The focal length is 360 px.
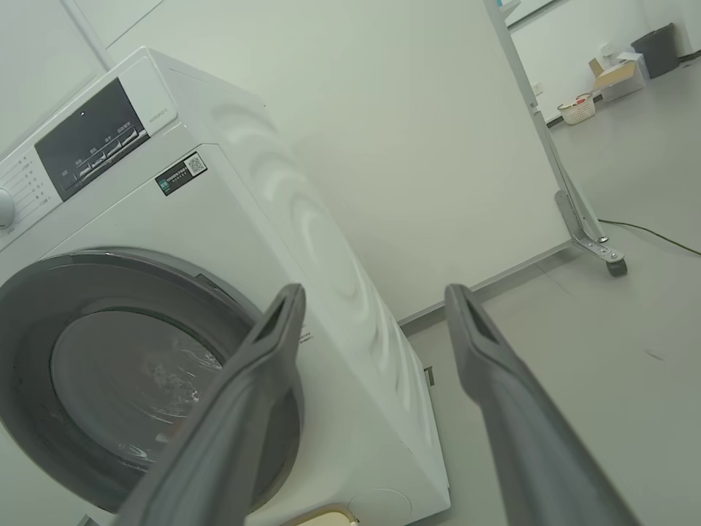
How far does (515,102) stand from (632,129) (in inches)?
48.72

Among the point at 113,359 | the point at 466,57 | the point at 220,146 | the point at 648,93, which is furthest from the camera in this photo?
the point at 648,93

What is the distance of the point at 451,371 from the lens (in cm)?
85.9

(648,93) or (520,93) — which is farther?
(648,93)

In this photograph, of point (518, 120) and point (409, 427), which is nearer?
point (409, 427)

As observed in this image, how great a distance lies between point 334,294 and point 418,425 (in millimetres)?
285

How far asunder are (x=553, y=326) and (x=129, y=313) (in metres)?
0.833

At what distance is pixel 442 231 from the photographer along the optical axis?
98.1 centimetres

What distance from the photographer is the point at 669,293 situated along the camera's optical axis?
0.687 meters

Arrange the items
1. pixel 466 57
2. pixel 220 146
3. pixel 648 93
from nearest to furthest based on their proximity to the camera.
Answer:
pixel 220 146 → pixel 466 57 → pixel 648 93

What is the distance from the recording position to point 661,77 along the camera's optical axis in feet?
6.999

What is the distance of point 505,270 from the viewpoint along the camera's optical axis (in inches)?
39.41

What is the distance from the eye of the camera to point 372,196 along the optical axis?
968mm

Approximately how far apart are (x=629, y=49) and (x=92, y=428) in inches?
127.42

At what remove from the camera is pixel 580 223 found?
94.9cm

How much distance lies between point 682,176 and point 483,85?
725 millimetres

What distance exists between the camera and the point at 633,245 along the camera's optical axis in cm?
89.4

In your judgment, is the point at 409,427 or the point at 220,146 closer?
the point at 220,146

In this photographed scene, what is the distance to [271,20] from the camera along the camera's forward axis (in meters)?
0.873

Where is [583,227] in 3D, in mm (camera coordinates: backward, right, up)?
(-949, 626, 97)

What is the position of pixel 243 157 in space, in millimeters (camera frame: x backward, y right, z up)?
(-495, -144, 141)

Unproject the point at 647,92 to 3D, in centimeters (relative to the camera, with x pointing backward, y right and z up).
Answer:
(-212.6, 179.7, 103.8)

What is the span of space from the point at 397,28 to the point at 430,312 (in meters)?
0.779
